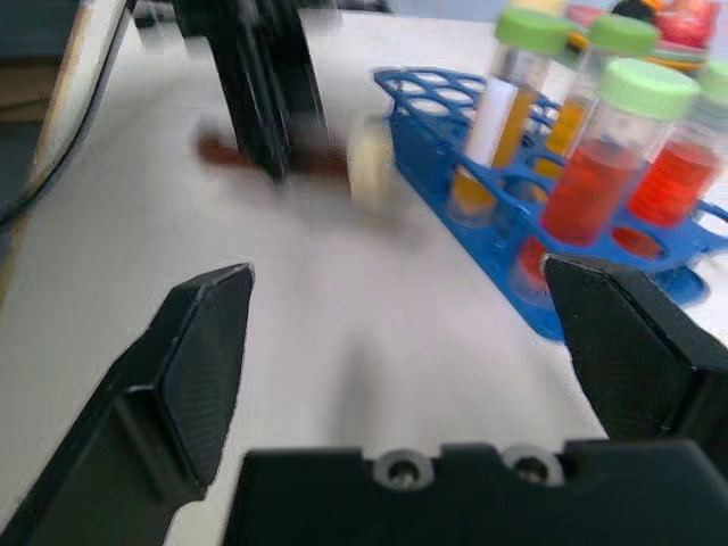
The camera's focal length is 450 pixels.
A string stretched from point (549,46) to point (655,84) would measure 0.061 m.
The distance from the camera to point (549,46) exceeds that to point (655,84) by 0.045 m.
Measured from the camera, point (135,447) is 0.061 m away.
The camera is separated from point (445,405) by 0.181 m.
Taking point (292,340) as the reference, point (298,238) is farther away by 0.051 m.
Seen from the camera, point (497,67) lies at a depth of 0.221 m.
